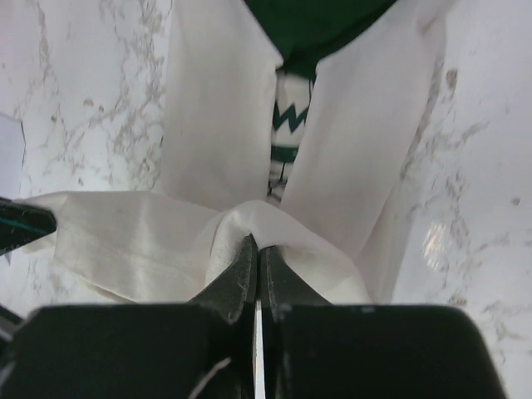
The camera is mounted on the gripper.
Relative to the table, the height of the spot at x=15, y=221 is 15.8 centimetres.
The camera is 26.9 centimetres above the table.
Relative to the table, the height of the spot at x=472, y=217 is 0.0 centimetres.
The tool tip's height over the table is 13.4 centimetres.
